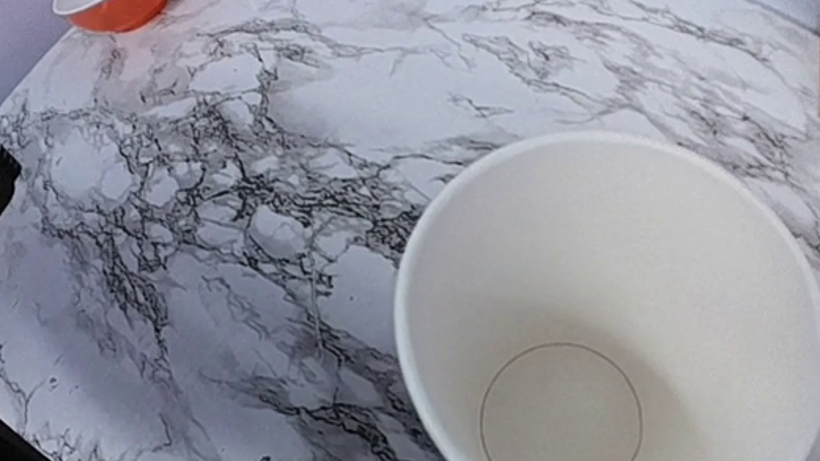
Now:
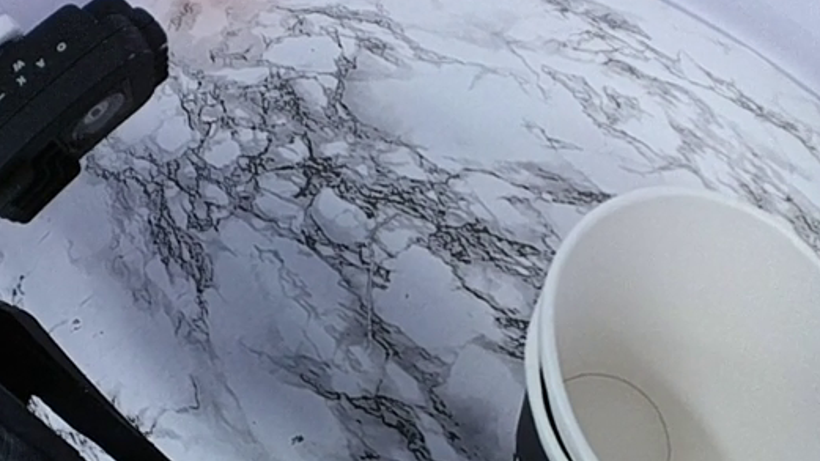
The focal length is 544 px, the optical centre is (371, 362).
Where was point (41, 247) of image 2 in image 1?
[14, 315]
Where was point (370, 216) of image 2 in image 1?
[307, 225]
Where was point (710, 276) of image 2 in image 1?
[618, 222]
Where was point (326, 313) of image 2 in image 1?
[276, 331]
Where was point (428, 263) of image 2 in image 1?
[369, 261]
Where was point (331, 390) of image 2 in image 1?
[290, 406]
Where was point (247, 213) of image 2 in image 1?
[191, 245]
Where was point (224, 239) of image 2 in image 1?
[173, 276]
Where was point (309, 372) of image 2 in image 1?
[267, 391]
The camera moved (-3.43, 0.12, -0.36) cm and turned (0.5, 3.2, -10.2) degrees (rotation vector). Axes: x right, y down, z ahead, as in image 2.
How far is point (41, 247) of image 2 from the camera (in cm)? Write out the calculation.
Same point in image 1: (14, 315)
Lens distortion: too large to triangulate
Depth by eye ≈ 29.0 cm
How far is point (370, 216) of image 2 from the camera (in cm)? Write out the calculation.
Same point in image 1: (307, 225)
Lens distortion: small
Corrected for the turn = (307, 225) rotated by (-0.5, -3.2, 10.2) degrees = (301, 217)
Shift in x = 301 - 370 = -69 px
Pixels from centre = 301 - 371 = -70 px
Depth = (focal length * move right - pixels from centre * move ahead) / shift = (544 * (-3.43) - (-70) * (-0.36)) / (-69) = (-1865.92 - 25.2) / (-69) = -1891.12 / (-69) = 27.4 cm
